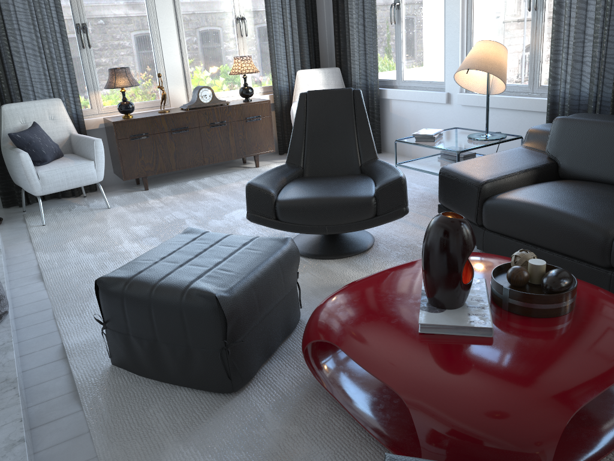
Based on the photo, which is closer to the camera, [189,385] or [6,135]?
[189,385]

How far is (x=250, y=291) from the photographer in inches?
70.8

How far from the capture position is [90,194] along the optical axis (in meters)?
4.52

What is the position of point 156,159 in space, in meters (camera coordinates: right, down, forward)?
(-1.25, -0.41, 4.42)

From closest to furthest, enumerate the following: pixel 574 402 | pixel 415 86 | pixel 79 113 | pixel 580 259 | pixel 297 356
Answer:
pixel 574 402 → pixel 297 356 → pixel 580 259 → pixel 79 113 → pixel 415 86

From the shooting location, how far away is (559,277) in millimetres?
1526

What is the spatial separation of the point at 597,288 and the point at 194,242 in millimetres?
1460

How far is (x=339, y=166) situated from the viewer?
3.13 meters

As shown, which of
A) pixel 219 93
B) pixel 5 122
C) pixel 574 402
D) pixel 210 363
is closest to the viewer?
pixel 574 402

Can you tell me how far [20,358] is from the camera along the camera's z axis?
2112 mm

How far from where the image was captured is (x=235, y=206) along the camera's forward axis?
3.83 meters

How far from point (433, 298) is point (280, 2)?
4.21 metres

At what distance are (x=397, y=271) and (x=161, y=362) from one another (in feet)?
2.92

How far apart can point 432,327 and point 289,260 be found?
720mm

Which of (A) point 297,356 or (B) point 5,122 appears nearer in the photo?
(A) point 297,356

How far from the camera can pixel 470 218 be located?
263cm

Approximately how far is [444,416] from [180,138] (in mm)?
3688

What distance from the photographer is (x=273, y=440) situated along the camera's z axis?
1.57 m

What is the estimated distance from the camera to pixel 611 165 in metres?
2.54

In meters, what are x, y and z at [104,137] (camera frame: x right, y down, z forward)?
(-1.77, -0.62, 4.64)

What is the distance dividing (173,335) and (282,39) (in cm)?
397

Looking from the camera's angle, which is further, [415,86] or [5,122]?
[415,86]

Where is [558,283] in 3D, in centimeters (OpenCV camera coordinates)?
(72, 21, 151)
